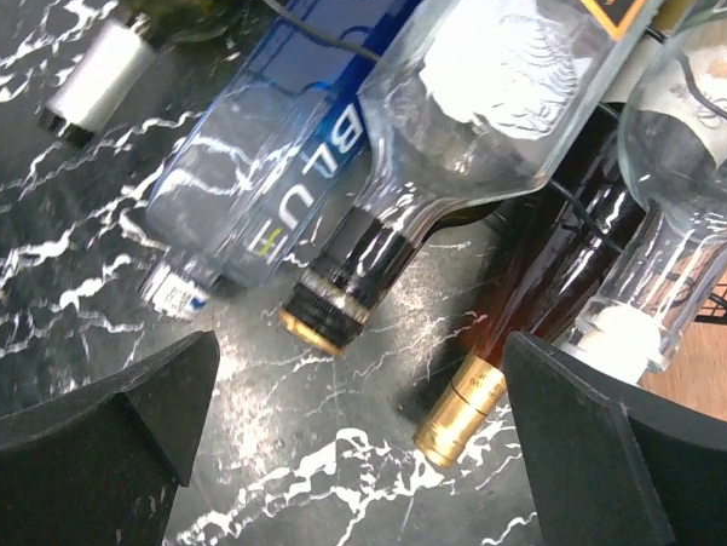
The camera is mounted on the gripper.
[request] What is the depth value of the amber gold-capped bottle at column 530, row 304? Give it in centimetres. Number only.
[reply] 29
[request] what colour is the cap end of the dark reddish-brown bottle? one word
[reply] gold
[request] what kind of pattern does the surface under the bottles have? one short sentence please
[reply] it has a marble-like pattern of white veins on a dark background.
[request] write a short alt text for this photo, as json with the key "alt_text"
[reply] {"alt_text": "several glass bottles lying close together on a countertop, with two dark gripper fingers at the bottom of the view"}
